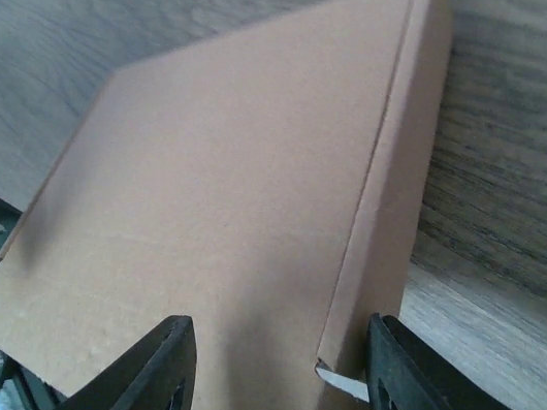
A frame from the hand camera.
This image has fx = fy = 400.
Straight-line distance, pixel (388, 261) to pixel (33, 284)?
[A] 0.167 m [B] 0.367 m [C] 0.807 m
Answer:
A
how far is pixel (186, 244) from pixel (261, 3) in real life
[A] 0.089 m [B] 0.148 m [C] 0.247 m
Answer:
B
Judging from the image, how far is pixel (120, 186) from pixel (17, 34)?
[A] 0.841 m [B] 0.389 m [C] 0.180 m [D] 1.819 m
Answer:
B
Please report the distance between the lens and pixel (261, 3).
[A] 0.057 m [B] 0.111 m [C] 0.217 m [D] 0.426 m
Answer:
C
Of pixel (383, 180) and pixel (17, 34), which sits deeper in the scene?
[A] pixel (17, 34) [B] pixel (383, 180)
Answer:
A
